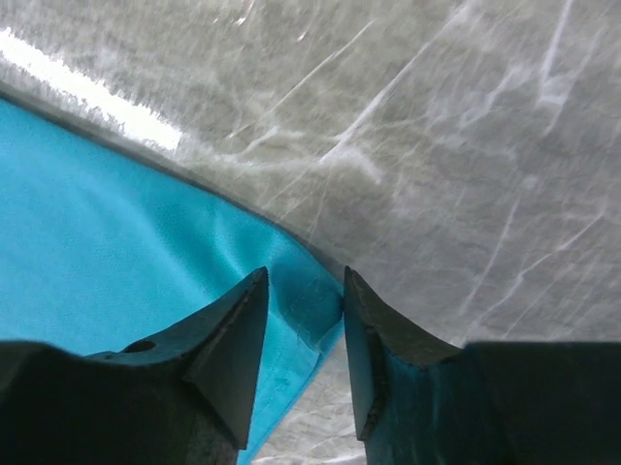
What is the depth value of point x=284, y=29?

Somewhere near 12.3cm.

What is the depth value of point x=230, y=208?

Somewhere near 15.1cm.

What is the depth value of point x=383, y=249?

Somewhere near 15.6cm.

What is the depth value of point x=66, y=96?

Somewhere near 13.6cm.

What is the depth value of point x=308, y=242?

Somewhere near 15.7cm.

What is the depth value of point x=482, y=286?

Somewhere near 16.1cm.

